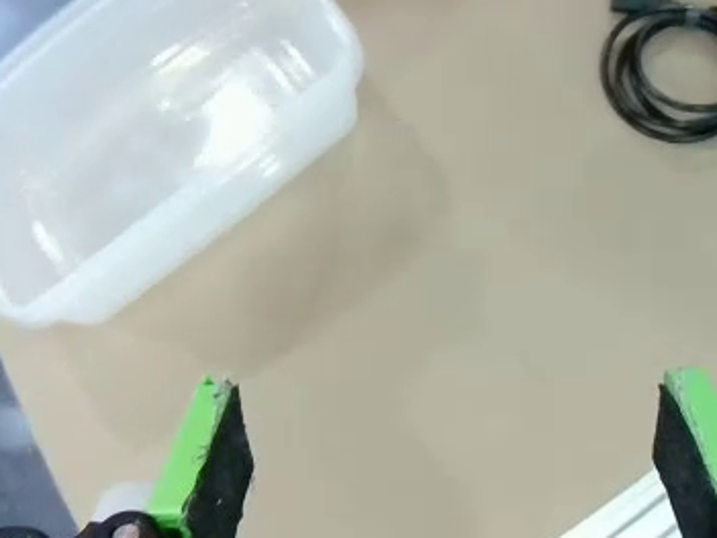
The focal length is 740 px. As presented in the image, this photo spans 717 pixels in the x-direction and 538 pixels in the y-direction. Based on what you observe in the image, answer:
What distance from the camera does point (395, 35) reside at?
618 mm

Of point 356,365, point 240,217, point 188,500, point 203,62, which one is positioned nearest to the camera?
point 188,500

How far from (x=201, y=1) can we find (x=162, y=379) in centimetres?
32.0

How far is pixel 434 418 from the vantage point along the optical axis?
533 millimetres

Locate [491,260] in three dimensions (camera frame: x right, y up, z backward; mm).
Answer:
(100, 6, -554)

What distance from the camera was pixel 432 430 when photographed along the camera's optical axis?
1.742 feet

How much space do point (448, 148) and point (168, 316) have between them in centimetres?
26.4

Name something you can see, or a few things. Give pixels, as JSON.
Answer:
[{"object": "clear plastic tub", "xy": [188, 217]}, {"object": "cables", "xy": [683, 64]}]

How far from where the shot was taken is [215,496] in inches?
4.89

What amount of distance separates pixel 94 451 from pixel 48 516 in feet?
3.668

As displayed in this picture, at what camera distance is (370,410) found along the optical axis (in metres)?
0.543

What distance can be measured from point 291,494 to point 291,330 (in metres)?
0.125

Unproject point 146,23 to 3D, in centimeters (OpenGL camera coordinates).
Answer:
(-18.7, 20.6, -59.8)

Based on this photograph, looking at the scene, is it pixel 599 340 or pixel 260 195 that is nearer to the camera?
pixel 599 340

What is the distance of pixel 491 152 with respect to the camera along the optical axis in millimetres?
576

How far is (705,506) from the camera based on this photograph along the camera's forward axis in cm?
10.6

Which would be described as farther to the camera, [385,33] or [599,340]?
[385,33]

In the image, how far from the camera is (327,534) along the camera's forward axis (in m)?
0.526
